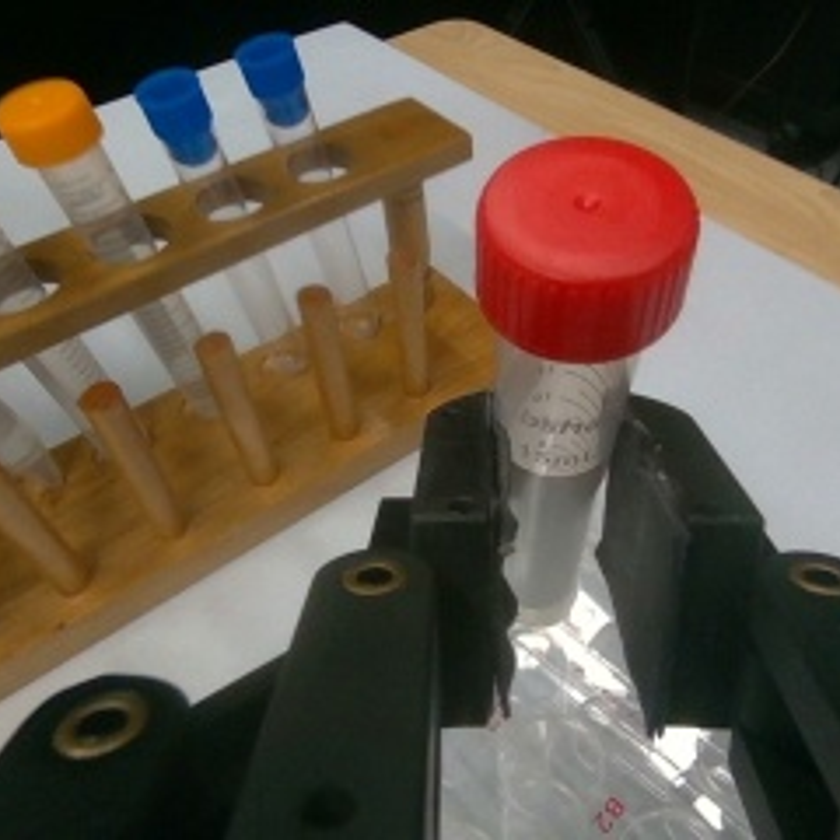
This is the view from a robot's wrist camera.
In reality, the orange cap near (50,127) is 2 centimeters wide.
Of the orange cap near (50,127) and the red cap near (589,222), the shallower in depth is the red cap.
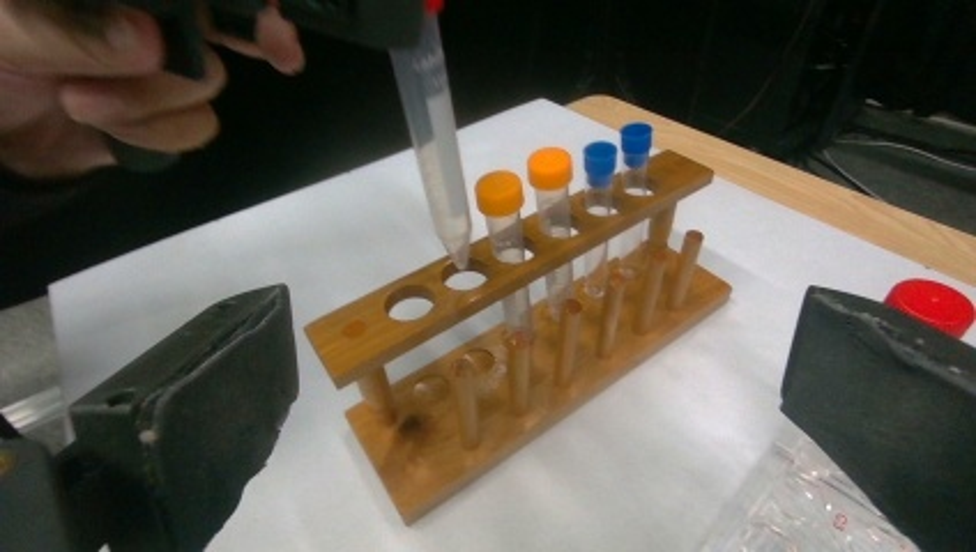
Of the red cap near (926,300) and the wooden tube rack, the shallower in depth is the red cap.
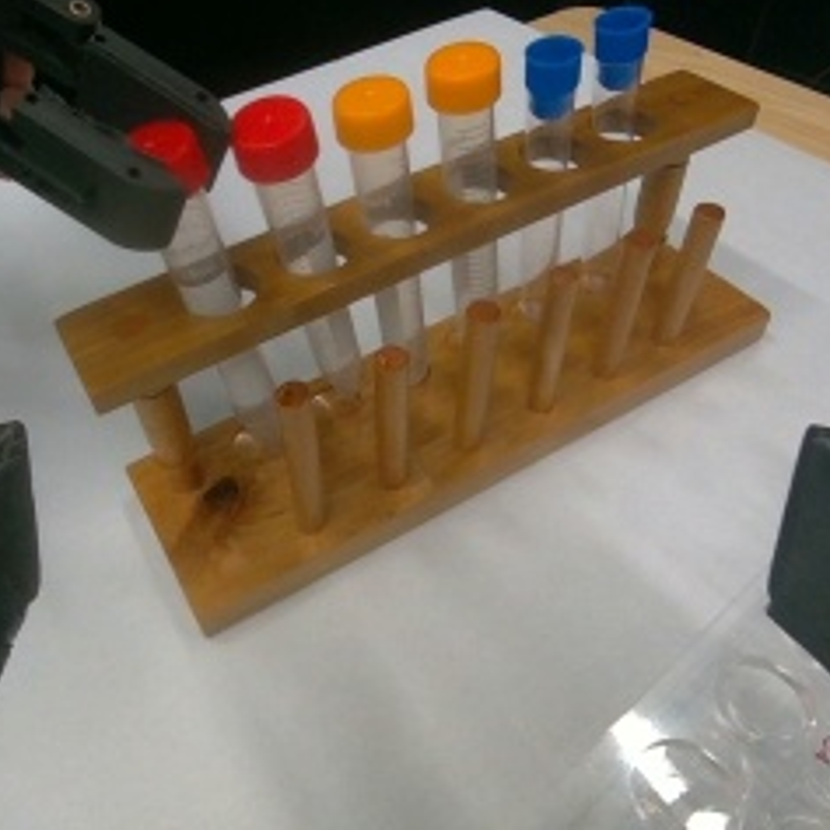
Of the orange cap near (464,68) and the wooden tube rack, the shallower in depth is the orange cap.
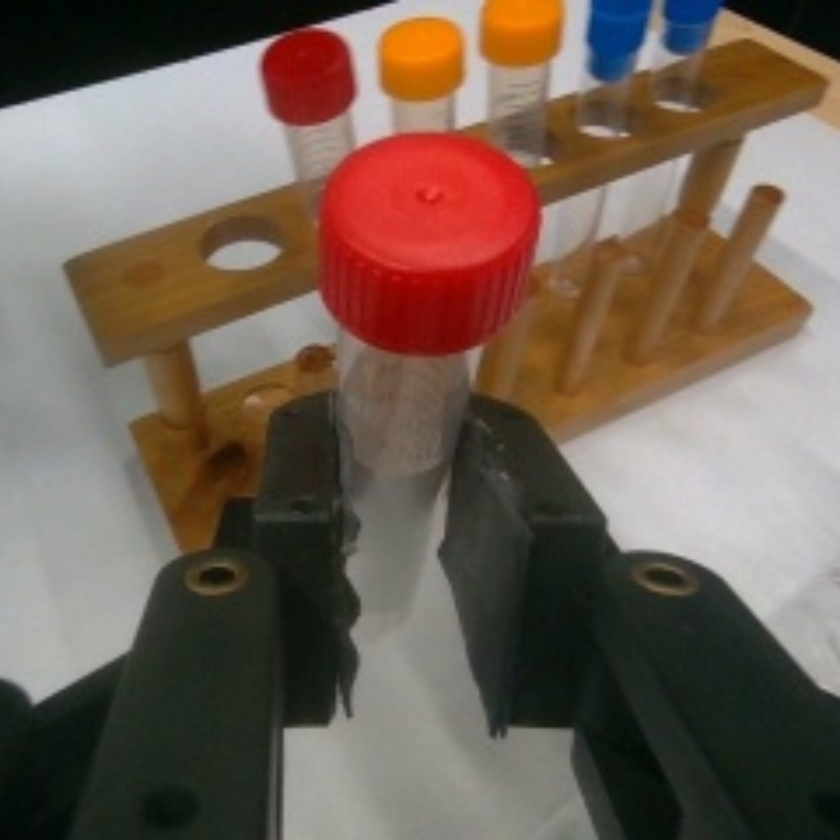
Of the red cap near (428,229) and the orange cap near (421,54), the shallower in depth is the red cap.
